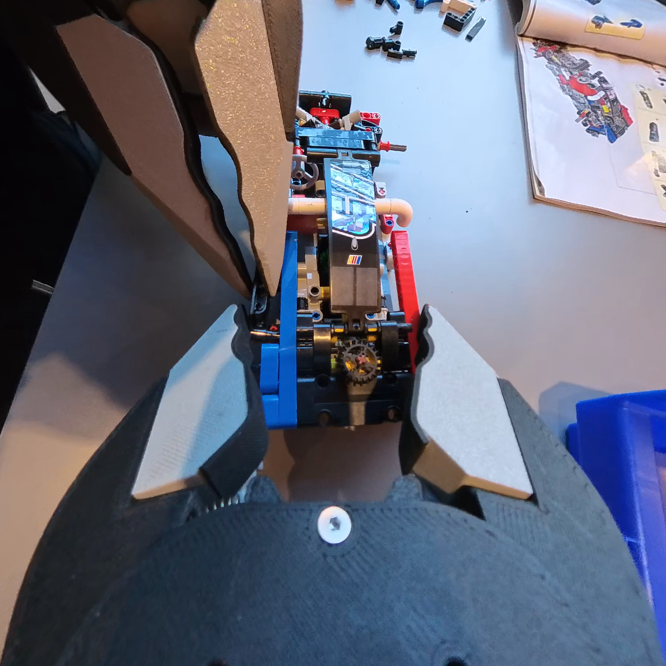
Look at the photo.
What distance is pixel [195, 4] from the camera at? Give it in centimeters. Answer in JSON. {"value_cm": 9.8}
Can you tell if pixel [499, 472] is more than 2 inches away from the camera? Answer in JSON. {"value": true}
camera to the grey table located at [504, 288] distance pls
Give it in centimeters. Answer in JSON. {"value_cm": 21.4}
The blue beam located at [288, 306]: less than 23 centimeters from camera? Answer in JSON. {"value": true}
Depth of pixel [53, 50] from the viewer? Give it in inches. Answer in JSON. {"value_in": 3.4}
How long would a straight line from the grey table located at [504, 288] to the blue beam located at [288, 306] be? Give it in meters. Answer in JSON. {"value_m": 0.174}
